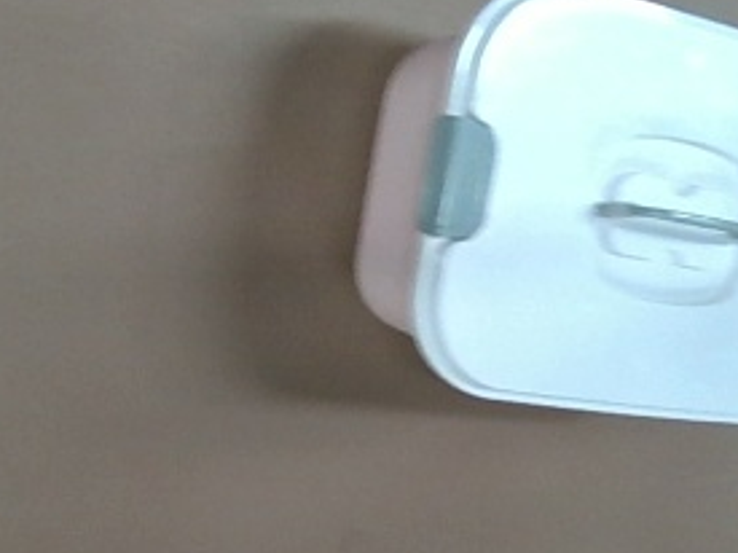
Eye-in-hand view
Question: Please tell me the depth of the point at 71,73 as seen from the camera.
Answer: About 63.0 cm

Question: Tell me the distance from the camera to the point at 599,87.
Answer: About 61.3 cm

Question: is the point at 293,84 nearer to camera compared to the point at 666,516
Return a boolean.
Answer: True

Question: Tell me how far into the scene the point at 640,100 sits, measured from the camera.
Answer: About 62.7 cm

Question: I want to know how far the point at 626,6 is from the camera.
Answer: About 61.6 cm

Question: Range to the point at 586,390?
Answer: About 63.6 cm

